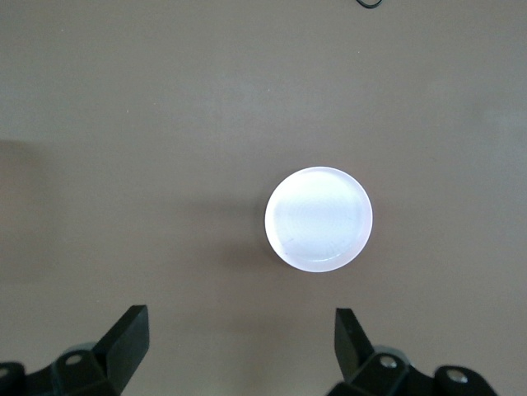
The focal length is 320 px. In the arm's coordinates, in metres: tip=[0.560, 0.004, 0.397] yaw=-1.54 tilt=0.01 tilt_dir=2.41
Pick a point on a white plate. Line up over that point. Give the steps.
White plate: at (319, 214)
Where the gripper would land: (258, 205)
Offset right in the image ≈ 0.104 m
Offset up in the image ≈ -0.018 m
Image right, in the arm's axes = (cos(yaw), sin(yaw)) = (cos(-1.54), sin(-1.54)) = (0.031, -1.000)
Image up, in the arm's axes = (-sin(yaw), cos(yaw)) = (1.000, 0.031)
Move = offset right × image right + offset up × image up = 0.104 × (0.031, -1.000) + (-0.018) × (1.000, 0.031) = (-0.015, -0.105) m
New position = tip + move = (0.560, 0.004) + (-0.015, -0.105) = (0.545, -0.101) m
Distance to move = √((-0.015)² + (-0.105)²) = 0.106 m
Lined up before the move (within 0.02 m)? 0.106 ≥ 0.02, so no
